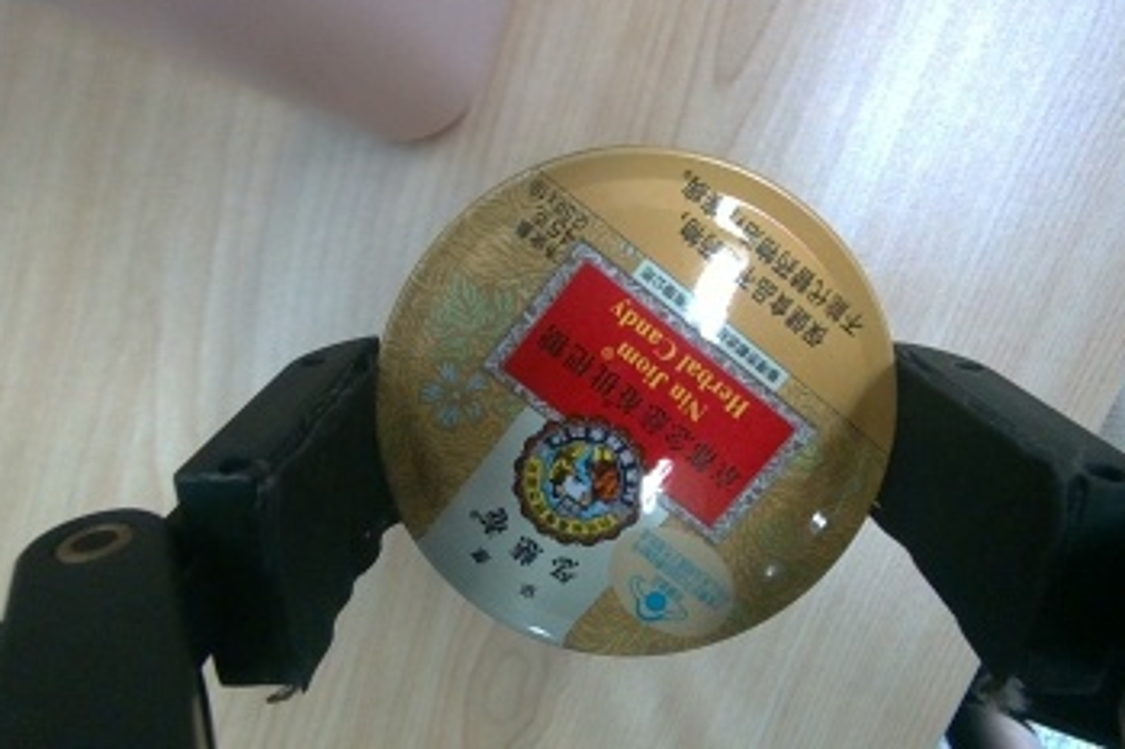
Does the round candy tin fit in 4 cm of space side to side?

no

i need the depth for the round candy tin
Answer in a sentence.

From where the picture was taken, the round candy tin is about 8.7 cm away.

